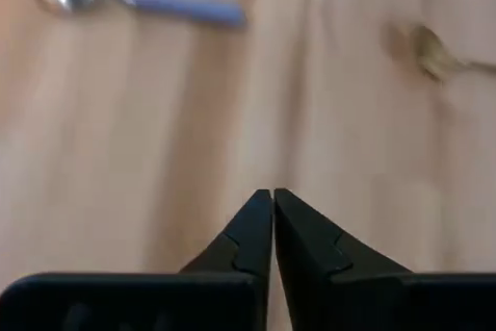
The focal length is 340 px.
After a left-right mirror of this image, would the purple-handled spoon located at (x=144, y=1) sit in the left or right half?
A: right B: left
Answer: A
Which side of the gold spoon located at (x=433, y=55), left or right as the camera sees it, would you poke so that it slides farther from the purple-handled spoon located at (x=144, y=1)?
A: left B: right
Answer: A
